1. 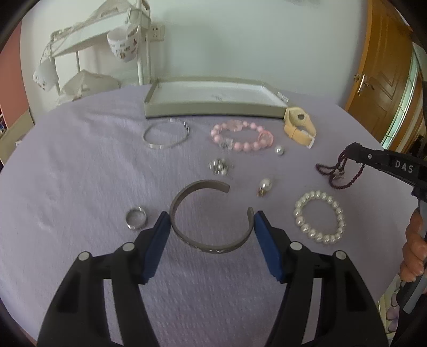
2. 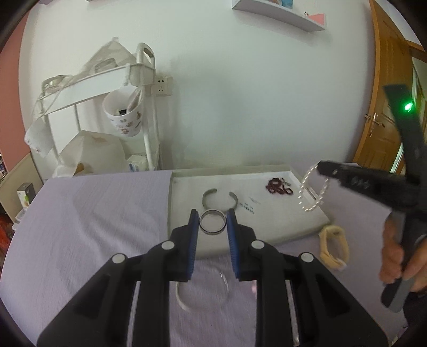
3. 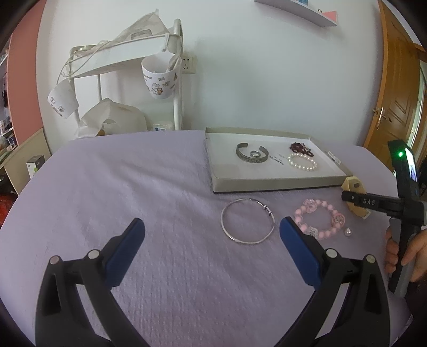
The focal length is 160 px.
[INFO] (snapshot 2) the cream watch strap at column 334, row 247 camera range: 8.6 inches.
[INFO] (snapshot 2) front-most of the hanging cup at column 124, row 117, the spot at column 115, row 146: The hanging cup at column 124, row 117.
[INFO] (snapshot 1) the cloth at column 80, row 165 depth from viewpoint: 6.7 inches.
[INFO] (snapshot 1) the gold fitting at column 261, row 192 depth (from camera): 6.5 inches.
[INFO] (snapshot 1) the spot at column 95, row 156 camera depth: 7.3 inches.
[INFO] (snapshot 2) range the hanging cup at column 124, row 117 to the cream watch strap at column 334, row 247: 19.3 inches.
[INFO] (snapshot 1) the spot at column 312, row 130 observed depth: 9.5 inches.
